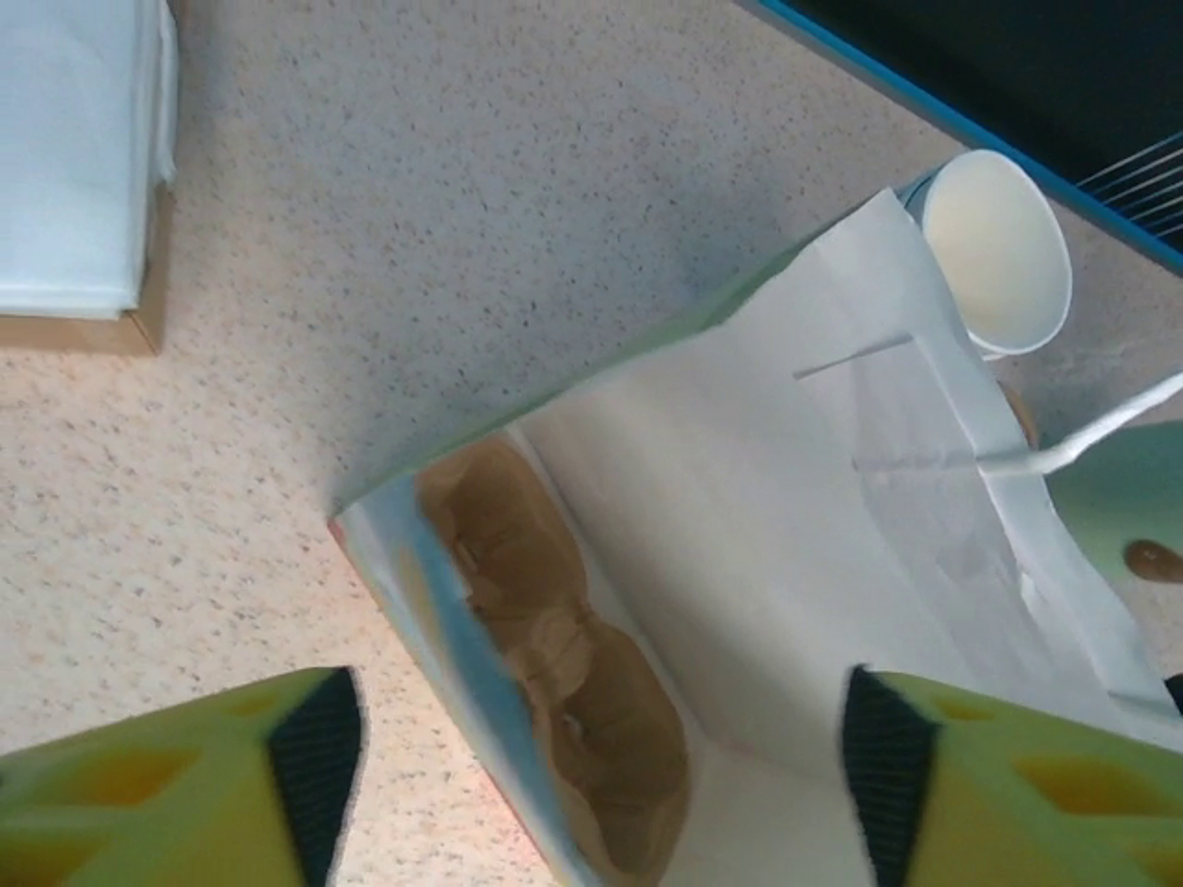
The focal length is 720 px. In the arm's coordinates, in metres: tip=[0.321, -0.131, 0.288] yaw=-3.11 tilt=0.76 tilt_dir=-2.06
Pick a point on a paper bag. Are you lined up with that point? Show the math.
Paper bag: at (799, 499)
Going straight down, the gripper lands at: (355, 602)
Gap right in the image ≈ 0.105 m
Gap up in the image ≈ 0.039 m
Image right, in the arm's axes = (cos(yaw), sin(yaw)) = (cos(-3.11), sin(-3.11)) = (-1.000, -0.032)
Image up, in the arm's axes = (-sin(yaw), cos(yaw)) = (0.032, -1.000)
Move = gap right · image right + gap up · image up = 0.105 · (-1.000, -0.032) + 0.039 · (0.032, -1.000) = (-0.104, -0.042) m
Goal = tip + move = (0.321, -0.131) + (-0.104, -0.042) = (0.217, -0.173) m
Distance to move = √((-0.104)² + (-0.042)²) = 0.112 m
Lined up (within 0.02 m)? 0.112 ≥ 0.02, so no
